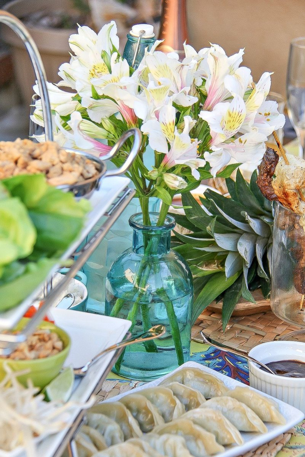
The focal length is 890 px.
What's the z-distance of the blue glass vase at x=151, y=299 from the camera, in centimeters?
That's 93cm.

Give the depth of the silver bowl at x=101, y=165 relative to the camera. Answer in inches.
Roughly 29in.

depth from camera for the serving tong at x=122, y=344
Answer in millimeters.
The serving tong at x=122, y=344 sits about 765mm away.

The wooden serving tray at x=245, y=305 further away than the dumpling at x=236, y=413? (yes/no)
yes

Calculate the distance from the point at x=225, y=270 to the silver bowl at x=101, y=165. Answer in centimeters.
I'd say 38cm.

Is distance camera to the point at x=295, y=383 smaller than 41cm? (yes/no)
no

